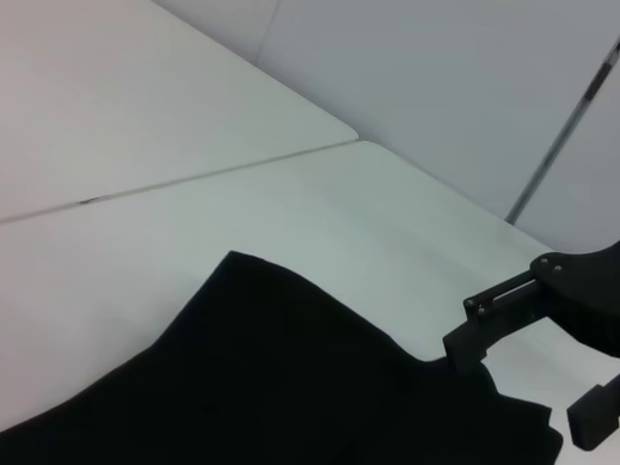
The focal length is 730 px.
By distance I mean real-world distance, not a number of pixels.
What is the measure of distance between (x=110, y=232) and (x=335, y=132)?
1.447 ft

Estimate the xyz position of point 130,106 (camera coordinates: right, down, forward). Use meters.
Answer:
(-0.162, -0.114, 0.666)

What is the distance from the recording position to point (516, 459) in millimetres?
429

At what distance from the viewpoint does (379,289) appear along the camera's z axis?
1.863 feet

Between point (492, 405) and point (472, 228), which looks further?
point (472, 228)

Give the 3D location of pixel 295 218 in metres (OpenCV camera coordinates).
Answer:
(-0.012, -0.012, 0.617)

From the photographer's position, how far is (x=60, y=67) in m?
0.673

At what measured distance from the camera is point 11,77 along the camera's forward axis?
61.1 centimetres

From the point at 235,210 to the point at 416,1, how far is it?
0.410 meters

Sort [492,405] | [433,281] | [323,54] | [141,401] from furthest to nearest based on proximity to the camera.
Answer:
[323,54] > [433,281] > [492,405] > [141,401]

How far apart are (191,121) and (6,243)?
0.310 m

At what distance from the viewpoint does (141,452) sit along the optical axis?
327 mm

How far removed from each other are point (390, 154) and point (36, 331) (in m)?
0.592

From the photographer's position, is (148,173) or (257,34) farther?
(257,34)

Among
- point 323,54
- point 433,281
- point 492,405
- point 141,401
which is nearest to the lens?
point 141,401

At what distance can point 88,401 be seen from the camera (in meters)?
0.340

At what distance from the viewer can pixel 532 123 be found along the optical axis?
82.3 centimetres

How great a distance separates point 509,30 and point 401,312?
0.413 metres

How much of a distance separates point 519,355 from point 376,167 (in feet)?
1.035

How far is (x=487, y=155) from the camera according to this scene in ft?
2.801

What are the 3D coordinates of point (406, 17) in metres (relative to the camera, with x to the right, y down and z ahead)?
(0.113, -0.252, 0.859)

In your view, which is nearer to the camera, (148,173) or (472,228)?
(148,173)

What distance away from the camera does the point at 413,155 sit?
893 millimetres
